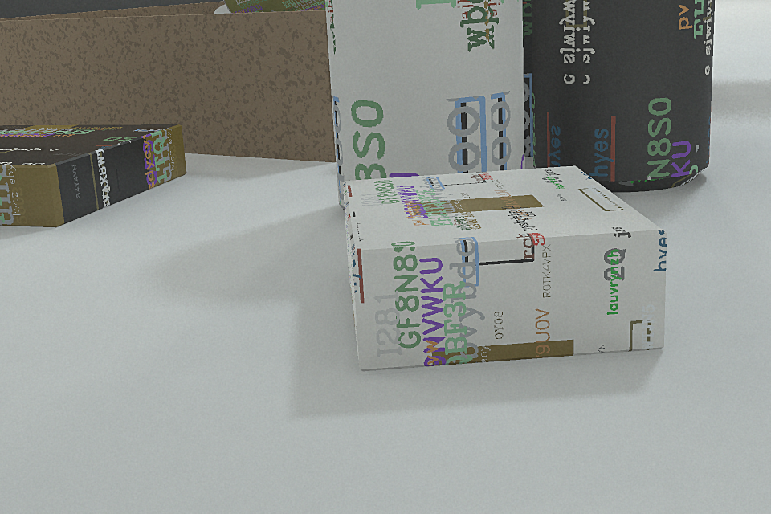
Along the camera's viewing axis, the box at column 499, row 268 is 23.4 centimetres out.
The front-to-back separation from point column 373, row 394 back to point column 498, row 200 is 4.7 centimetres.
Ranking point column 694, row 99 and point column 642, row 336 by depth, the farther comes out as point column 694, row 99.
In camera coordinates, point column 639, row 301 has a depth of 23.8 centimetres.
